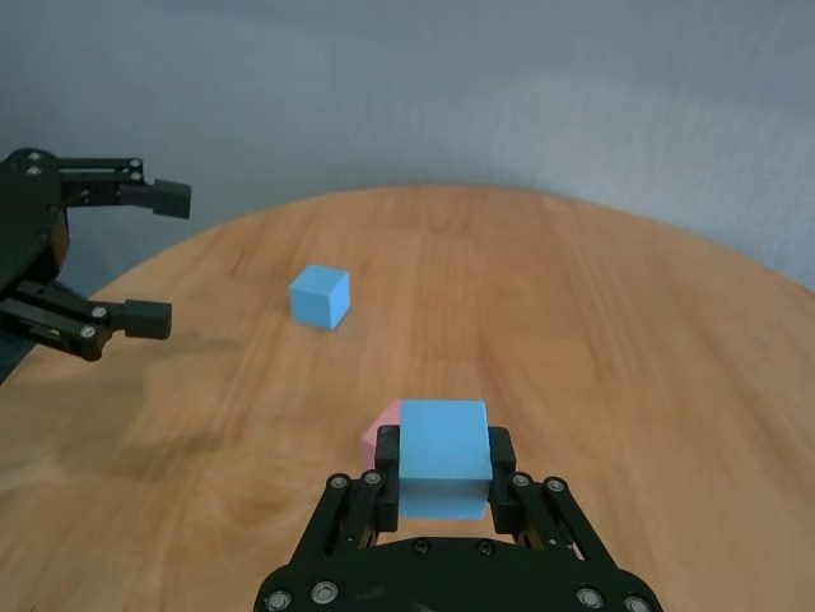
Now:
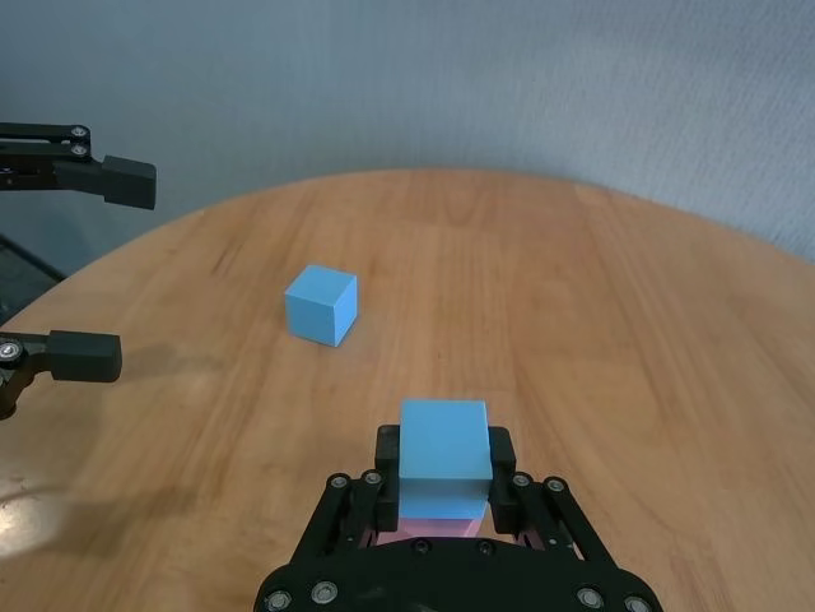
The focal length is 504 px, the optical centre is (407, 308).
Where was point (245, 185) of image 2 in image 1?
[253, 207]
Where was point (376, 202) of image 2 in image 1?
[368, 215]
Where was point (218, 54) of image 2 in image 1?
[228, 91]
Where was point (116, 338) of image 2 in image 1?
[169, 306]
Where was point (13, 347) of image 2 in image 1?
[102, 309]
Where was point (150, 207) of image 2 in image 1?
[187, 217]
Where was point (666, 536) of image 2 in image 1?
[591, 463]
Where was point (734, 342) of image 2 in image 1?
[667, 321]
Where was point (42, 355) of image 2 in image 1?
[120, 316]
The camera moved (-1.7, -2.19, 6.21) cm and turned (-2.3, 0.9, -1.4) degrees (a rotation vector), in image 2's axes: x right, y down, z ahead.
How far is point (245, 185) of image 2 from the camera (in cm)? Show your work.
Match in image 1: (253, 207)
Lens distortion: small
Corrected for the turn = (253, 207) rotated by (2.3, -0.9, 1.4) degrees = (246, 181)
Parallax in y = 181 − 185 = -4 px, too small to triangulate
Depth ≈ 75.4 cm
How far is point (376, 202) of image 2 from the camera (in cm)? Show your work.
Match in image 1: (368, 215)
Lens distortion: small
Corrected for the turn = (368, 215) rotated by (2.3, -0.9, 1.4) degrees = (362, 193)
Parallax in x = 362 − 376 = -14 px
Pixels from centre = 362 − 407 = -45 px
Depth = (focal length × move right − pixels from centre × move ahead) / parallax = (504 × (-1.7) − (-45) × 6.21) / (-14) = (-856.8 − (-279.45)) / (-14) = -577.35 / (-14) = 41.2 cm
